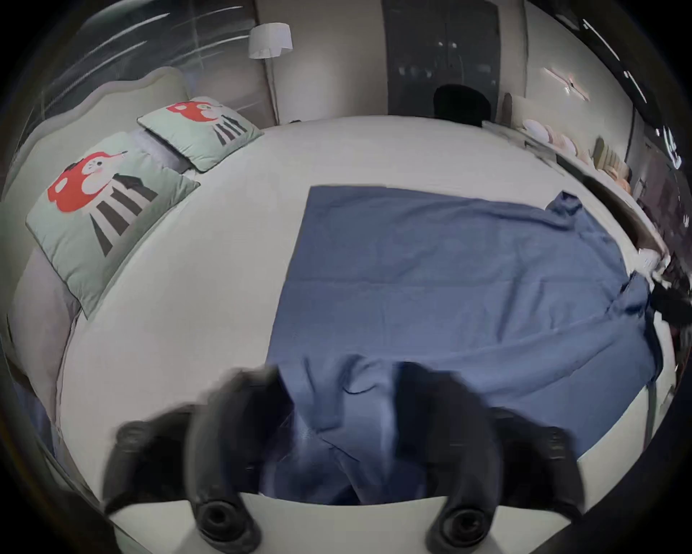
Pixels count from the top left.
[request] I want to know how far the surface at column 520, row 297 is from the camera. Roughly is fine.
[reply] 152 mm.
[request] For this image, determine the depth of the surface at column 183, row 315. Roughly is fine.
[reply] 174 mm.
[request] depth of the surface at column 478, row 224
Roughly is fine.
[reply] 220 mm.
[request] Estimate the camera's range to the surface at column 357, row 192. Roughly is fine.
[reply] 276 mm.
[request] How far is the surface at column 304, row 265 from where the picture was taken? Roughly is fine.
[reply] 198 mm.
